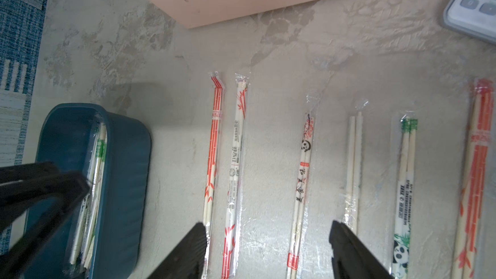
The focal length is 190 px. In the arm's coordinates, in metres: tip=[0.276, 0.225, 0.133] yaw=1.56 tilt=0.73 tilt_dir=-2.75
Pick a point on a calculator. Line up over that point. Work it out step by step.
Calculator: pixel (495, 9)
Where the gripper would land: (306, 203)
Error right in the image: about 0.160 m
Error up in the image: about 0.152 m
Image right, in the arm's axes = (cos(yaw), sin(yaw)) = (cos(1.56), sin(1.56)) = (0.011, 1.000)
Image up, in the arm's axes = (-sin(yaw), cos(yaw)) = (-1.000, 0.011)
Move = error right * image right + error up * image up = 0.160 * (0.011, 1.000) + 0.152 * (-1.000, 0.011) = (-0.150, 0.162) m
New position = tip + move = (0.276, 0.225) + (-0.150, 0.162) = (0.126, 0.387) m
Distance to move = sqrt((-0.150)^2 + 0.162^2) = 0.221 m
Lined up before moving (within 0.02 m)? 0.221 >= 0.02, so no
